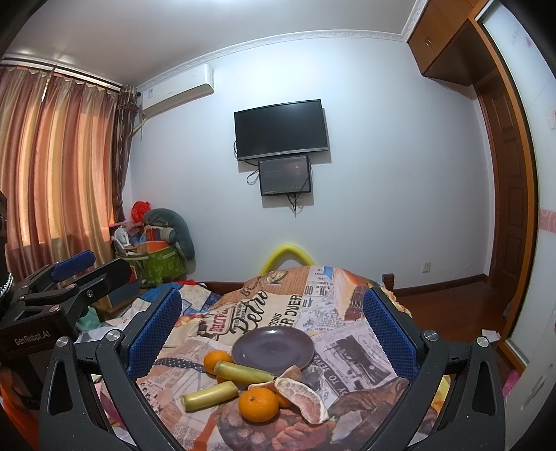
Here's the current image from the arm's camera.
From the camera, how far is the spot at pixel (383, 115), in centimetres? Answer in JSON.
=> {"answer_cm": 141.9}
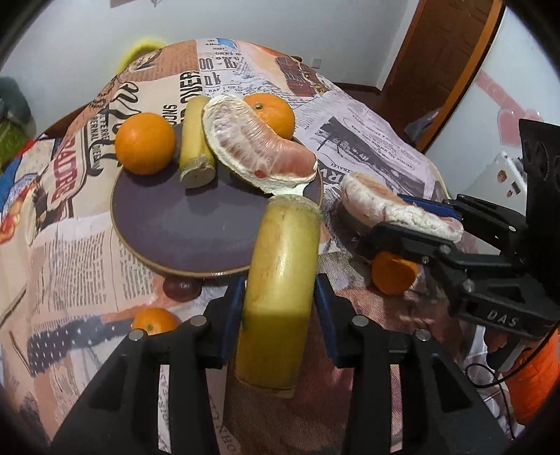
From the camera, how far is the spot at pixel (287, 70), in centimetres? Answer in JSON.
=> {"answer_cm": 40.0}
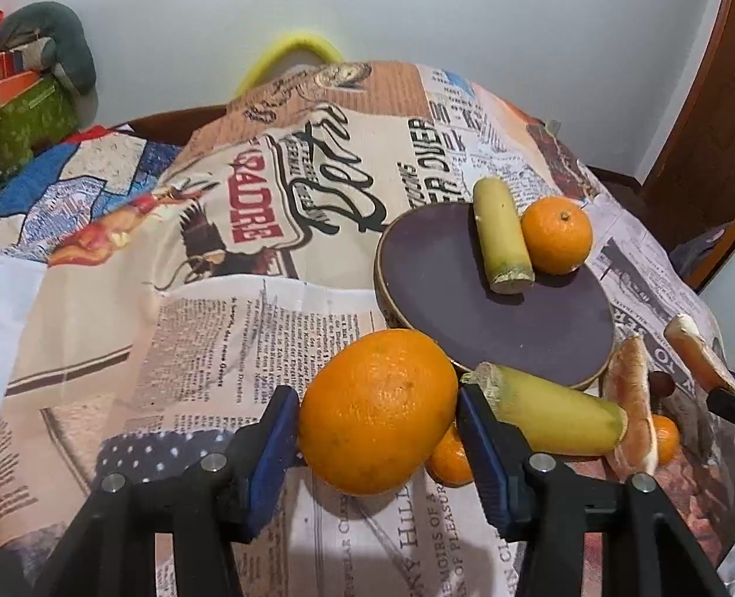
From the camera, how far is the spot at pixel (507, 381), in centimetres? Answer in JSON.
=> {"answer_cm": 15.0}
